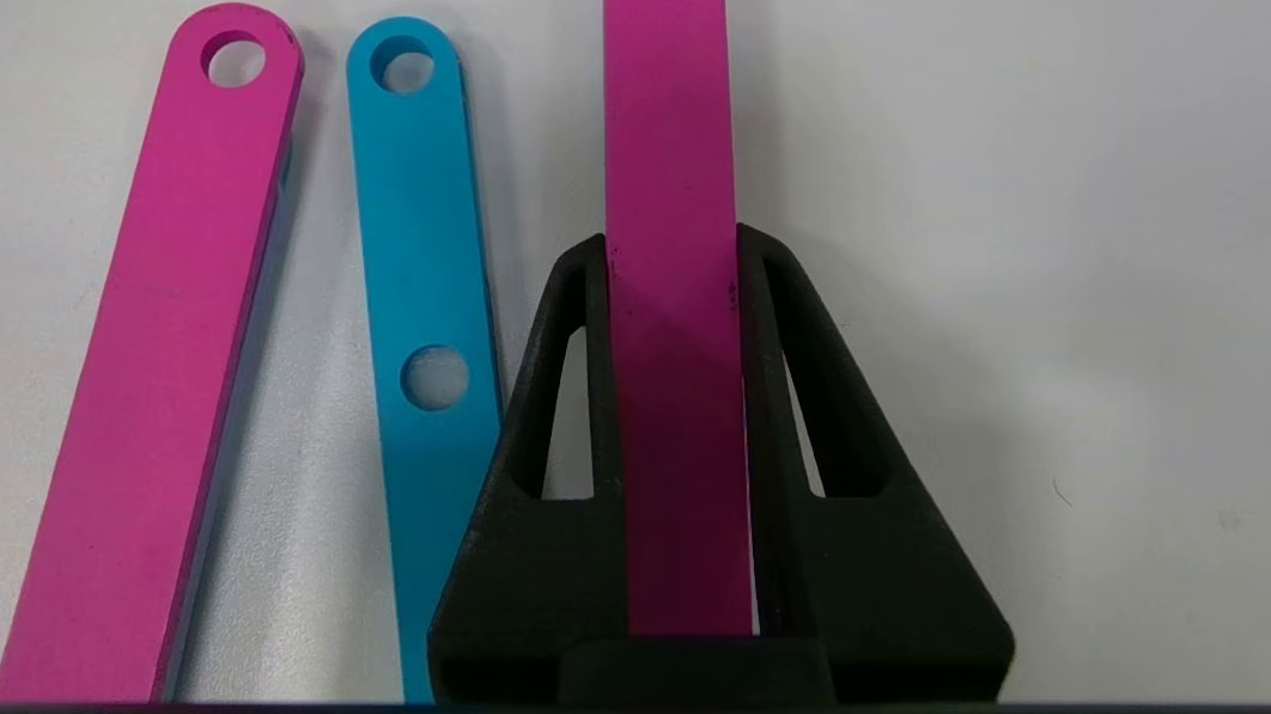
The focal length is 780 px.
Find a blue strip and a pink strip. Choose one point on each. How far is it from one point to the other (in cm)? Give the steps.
Blue strip: at (419, 213), depth ≈ 12.4 cm
Pink strip: at (95, 644), depth ≈ 10.7 cm
Offset across the image ≈ 7.3 cm
Depth offset = 12.4 - 10.7 = 1.7 cm
Total distance = sqrt(offset across the image^2 + depth offset^2) = sqrt(7.3^2 + 1.7^2) = 7.5 cm
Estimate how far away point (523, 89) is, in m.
0.13
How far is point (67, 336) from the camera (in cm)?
11.7
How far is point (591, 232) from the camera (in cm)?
12.7
